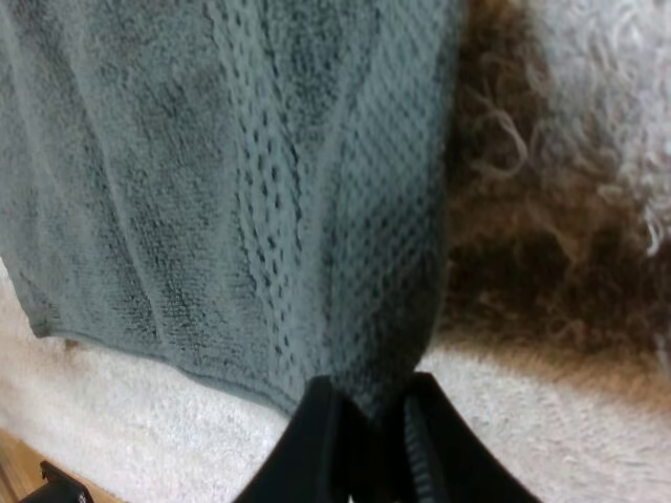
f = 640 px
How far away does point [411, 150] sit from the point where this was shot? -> 112mm
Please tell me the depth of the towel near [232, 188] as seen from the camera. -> 162mm
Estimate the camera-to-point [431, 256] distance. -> 113mm
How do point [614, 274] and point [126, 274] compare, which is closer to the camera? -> Point [614, 274]
